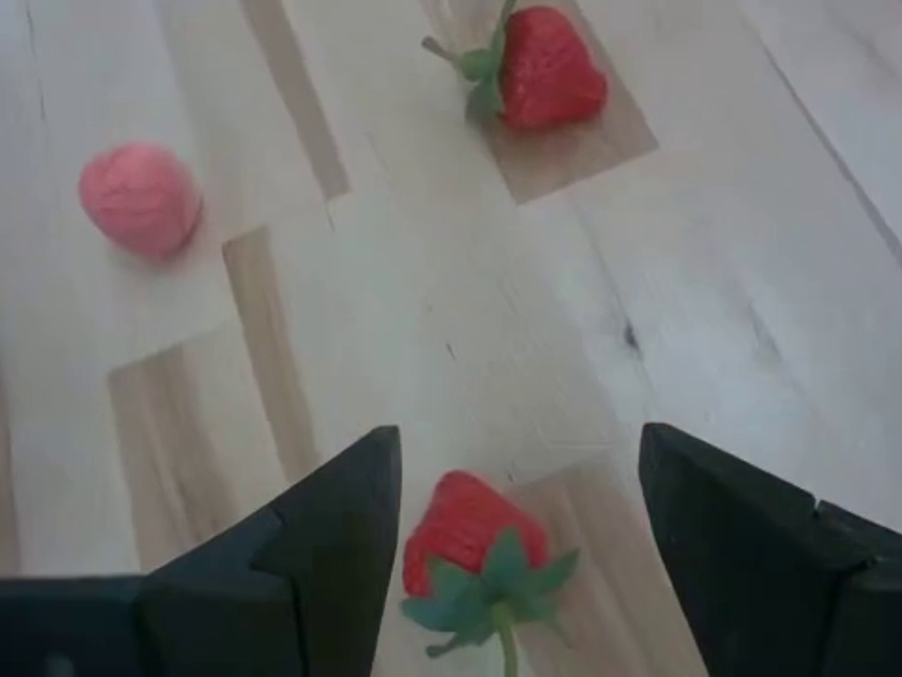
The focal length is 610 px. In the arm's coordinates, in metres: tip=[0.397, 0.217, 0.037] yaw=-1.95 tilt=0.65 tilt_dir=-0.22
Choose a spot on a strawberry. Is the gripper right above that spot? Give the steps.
Strawberry: at (472, 546)
Where the gripper would land: (530, 469)
Offset right in the image ≈ -0.011 m
Offset up in the image ≈ -0.017 m
Image right, in the arm's axes = (cos(yaw), sin(yaw)) = (cos(-1.95), sin(-1.95)) = (-0.370, -0.929)
Image up, in the arm's axes = (-sin(yaw), cos(yaw)) = (0.929, -0.370)
Move = offset right × image right + offset up × image up = -0.011 × (-0.370, -0.929) + (-0.017) × (0.929, -0.370) = (-0.012, 0.017) m
Target = tip + move = (0.397, 0.217) + (-0.012, 0.017) = (0.385, 0.234) m
Length of the move = √((-0.012)² + 0.017²) = 0.021 m
Lined up (within 0.02 m)? 0.021 ≥ 0.02, so no
